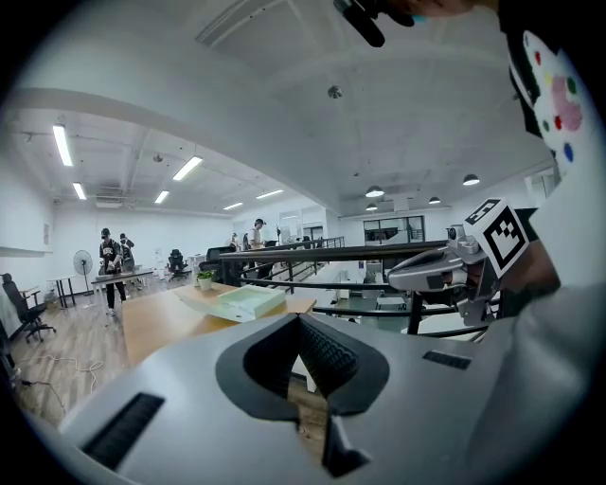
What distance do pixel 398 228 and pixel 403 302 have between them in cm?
355.8

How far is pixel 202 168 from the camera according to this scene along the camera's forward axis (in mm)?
3769

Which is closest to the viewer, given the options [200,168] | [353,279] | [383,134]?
[383,134]

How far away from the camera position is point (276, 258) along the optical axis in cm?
102.7

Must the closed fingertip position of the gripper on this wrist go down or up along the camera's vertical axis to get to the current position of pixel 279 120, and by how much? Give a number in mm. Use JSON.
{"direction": "up", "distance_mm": 2268}

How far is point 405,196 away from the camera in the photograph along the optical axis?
18.628 feet

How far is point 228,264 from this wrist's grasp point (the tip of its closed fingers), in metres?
1.435

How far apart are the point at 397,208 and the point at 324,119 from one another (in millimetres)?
5205

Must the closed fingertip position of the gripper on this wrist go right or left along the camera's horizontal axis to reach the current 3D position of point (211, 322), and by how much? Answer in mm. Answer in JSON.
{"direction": "left", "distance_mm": 425}

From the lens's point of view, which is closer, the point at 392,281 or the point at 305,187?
the point at 392,281

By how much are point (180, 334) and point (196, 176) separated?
561.8 centimetres

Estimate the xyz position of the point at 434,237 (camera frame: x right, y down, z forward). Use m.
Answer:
(6.907, -0.296, 5.816)

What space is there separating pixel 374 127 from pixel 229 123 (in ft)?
11.179

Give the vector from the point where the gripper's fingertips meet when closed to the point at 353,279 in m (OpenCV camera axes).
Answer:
(3.011, 2.050, 7.613)

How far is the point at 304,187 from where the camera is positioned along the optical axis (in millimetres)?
3025

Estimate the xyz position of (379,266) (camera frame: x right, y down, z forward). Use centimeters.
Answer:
(454.0, 136.8, 759.9)

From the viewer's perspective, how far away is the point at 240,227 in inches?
258.65

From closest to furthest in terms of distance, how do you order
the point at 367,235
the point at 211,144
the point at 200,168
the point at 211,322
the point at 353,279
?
the point at 211,322 < the point at 211,144 < the point at 200,168 < the point at 367,235 < the point at 353,279

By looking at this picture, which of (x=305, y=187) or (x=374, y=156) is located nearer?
(x=305, y=187)

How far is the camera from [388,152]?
3660 mm

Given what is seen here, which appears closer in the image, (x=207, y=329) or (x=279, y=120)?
(x=207, y=329)

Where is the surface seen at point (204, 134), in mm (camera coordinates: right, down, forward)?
(-925, -1039, 1023)

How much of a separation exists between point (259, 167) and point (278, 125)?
1.016 m

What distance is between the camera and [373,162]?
14.118ft

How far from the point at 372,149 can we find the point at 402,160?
58.62 inches

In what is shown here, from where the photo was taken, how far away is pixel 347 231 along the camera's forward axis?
6.879 meters

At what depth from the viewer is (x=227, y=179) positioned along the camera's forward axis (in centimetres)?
488.8
